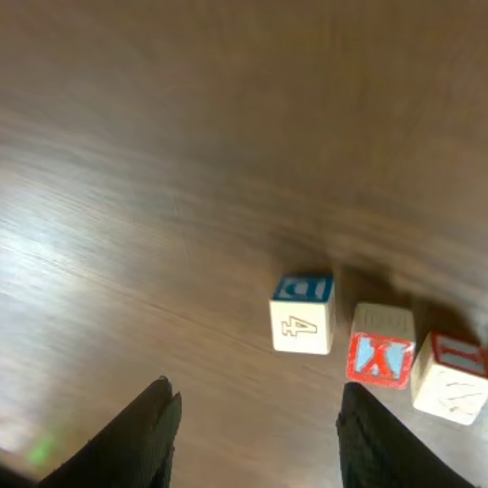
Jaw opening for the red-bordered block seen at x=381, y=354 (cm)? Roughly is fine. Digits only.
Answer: 3
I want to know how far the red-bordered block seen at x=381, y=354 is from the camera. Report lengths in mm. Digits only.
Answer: 216
